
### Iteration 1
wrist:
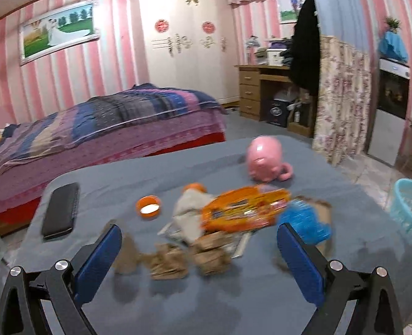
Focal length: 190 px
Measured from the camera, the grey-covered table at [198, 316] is 16 cm away.
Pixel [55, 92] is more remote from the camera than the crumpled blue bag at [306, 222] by 184 cm.
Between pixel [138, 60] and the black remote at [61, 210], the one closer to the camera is the black remote at [61, 210].
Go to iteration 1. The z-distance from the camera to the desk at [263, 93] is 223 cm.
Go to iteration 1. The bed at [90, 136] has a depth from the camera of 95 cm.

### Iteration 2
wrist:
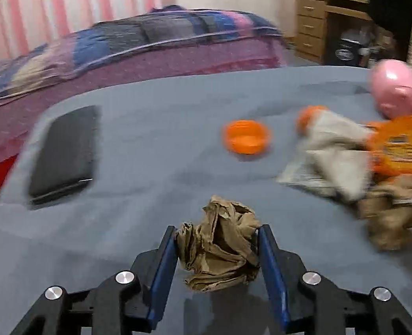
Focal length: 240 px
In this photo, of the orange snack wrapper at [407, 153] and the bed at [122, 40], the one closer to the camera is the orange snack wrapper.
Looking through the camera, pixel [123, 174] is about 22 cm away.
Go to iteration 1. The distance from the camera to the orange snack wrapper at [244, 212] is 27 cm.

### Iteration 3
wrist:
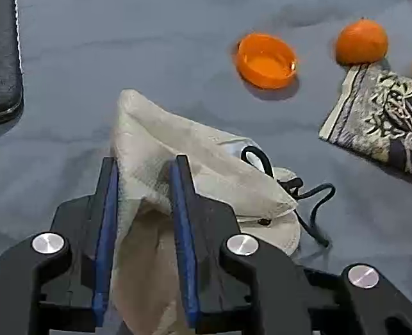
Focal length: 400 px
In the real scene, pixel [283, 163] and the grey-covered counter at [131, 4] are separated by 17 cm, point to point.
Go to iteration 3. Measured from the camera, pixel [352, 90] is 25 cm away.
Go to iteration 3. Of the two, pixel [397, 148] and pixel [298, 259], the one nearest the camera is pixel [298, 259].
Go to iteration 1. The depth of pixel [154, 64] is 224 cm.
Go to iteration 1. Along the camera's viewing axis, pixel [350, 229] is 23 cm out.
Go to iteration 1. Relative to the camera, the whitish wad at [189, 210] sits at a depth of 28 cm.
